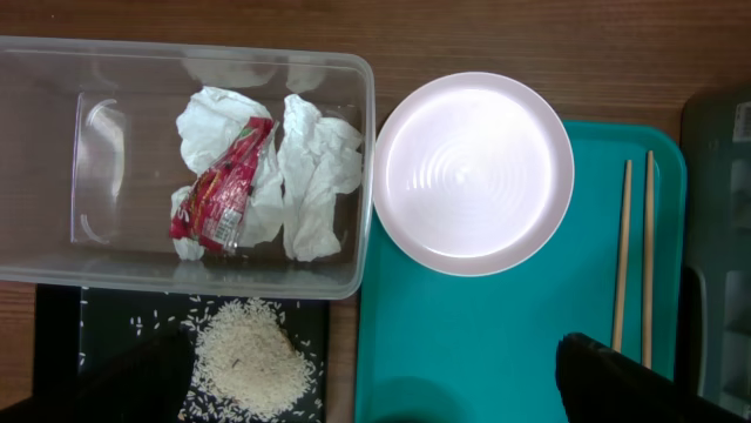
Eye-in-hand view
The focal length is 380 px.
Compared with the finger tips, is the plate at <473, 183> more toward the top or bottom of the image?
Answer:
top
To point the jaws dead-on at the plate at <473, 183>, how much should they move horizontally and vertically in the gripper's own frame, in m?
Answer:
0.094 to the right, 0.066 down
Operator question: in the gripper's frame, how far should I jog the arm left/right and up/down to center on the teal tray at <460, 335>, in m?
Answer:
0.084 to the right, 0.205 down
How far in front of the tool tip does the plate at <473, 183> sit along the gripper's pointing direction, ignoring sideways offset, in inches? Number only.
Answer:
10.9
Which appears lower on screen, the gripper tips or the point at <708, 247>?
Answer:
the gripper tips
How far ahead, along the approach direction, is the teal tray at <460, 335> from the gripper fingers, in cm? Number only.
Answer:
21.7
